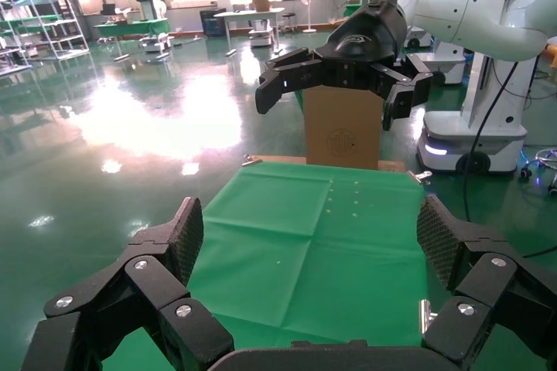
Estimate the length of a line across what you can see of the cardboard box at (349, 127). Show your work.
Actual size ~ 36.0 cm
Edge pixels: (304, 124), (381, 130)
Apparent size = sqrt((381 - 304)**2 + (130 - 124)**2) = 77 px
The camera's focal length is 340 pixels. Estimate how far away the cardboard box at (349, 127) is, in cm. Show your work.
Depth = focal length * actual size / apparent size = 340 * 36.0 / 77 = 159.0 cm
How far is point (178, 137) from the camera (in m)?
2.912
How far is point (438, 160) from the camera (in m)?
2.058
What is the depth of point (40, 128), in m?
3.077
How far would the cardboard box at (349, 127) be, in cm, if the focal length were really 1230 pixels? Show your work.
Depth = focal length * actual size / apparent size = 1230 * 36.0 / 77 = 575.1 cm
